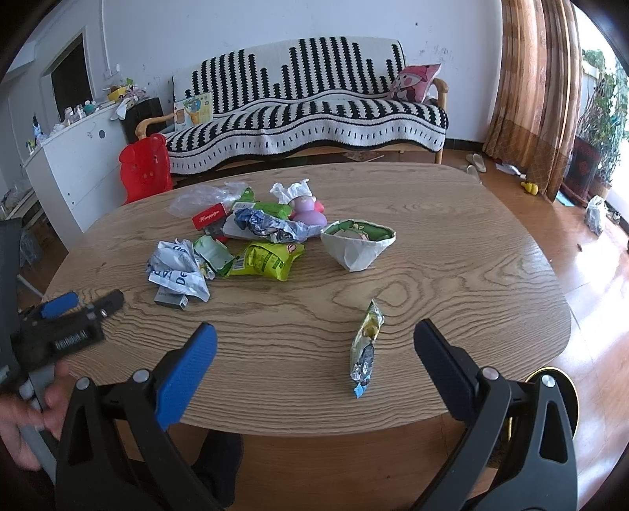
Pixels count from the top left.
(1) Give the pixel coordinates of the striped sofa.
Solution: (307, 114)
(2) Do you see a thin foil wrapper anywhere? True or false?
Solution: true
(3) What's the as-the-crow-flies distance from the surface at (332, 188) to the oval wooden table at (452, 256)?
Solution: 10.4 inches
